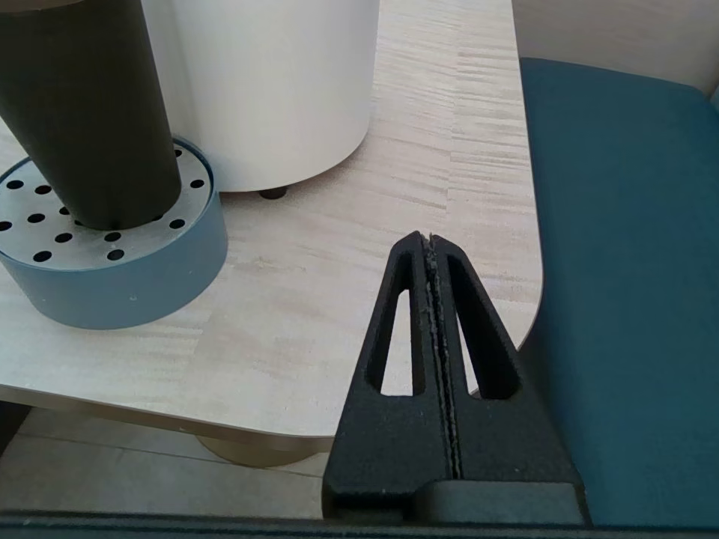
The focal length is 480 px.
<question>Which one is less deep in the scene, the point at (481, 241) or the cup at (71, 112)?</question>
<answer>the cup at (71, 112)</answer>
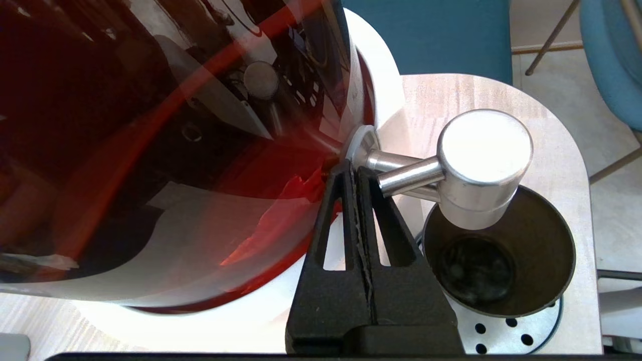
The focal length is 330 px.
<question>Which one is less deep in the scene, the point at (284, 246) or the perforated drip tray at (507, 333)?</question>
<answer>the point at (284, 246)</answer>
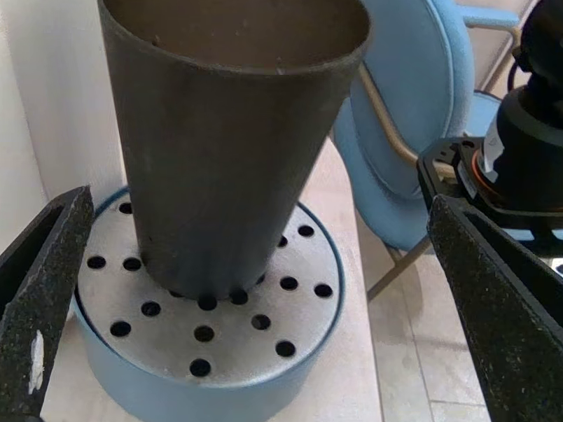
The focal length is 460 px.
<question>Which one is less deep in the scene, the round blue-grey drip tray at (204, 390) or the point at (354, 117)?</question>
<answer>the round blue-grey drip tray at (204, 390)</answer>
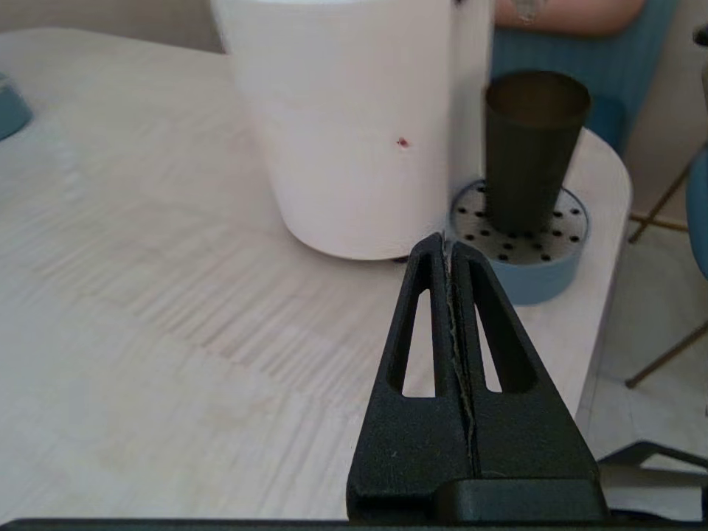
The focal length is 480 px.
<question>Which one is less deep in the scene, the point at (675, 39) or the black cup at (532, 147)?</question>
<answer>the black cup at (532, 147)</answer>
